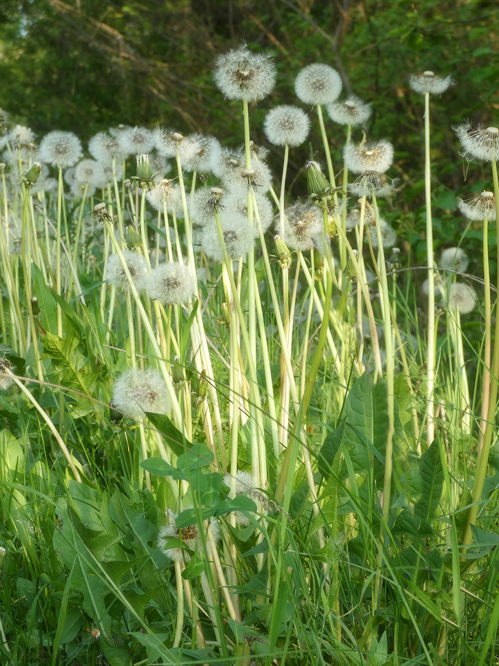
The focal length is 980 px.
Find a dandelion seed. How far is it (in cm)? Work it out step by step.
Position in the image: (244, 74)
Edges: (214, 71), (274, 78)
Apparent size = sqrt((274 - 214)^2 + (78 - 71)^2) = 60 px
True size ≈ 4.8 cm
Distance from the camera = focal length * true size / apparent size = 980 * 4.8 / 60 = 78.4 cm
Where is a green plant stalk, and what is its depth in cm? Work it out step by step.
Position in the image: (430, 278)
Edges: (427, 92), (430, 444)
Apparent size = sqrt((430 - 427)^2 + (444 - 92)^2) = 352 px
True size ≈ 29.6 cm
Distance from the camera = focal length * true size / apparent size = 980 * 29.6 / 352 = 82.4 cm
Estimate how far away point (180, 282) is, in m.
0.767
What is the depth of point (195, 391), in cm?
77.5
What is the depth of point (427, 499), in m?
0.705
